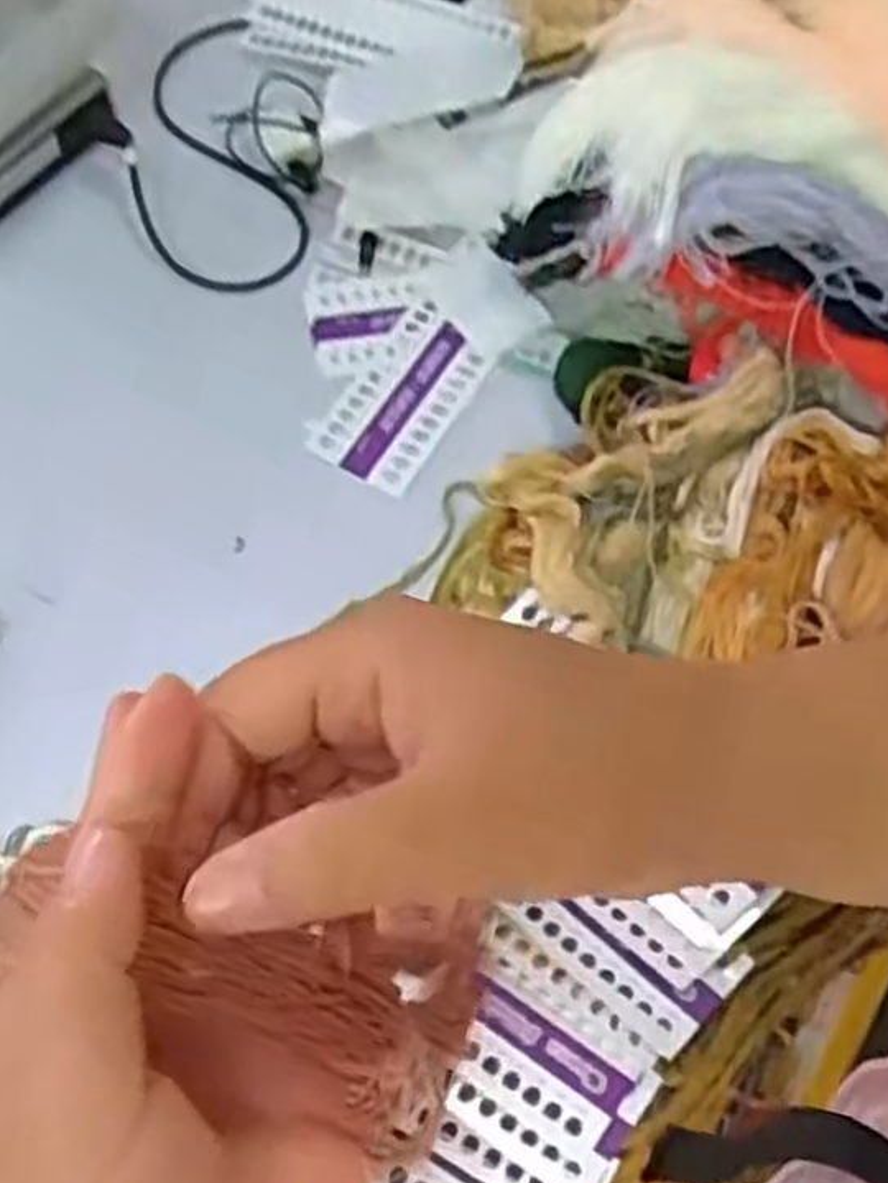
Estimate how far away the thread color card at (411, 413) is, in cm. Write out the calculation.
Opposite edges: (465, 333), (340, 472)
Actual size ≈ 14.0 cm
Size in the image = √((465 − 340)² + (472 − 333)²) = 187 px
Focal length ≈ 1210 px
Distance = focal length × actual size ÷ size in the image = 1210 × 14.0 ÷ 187 = 90.6 cm
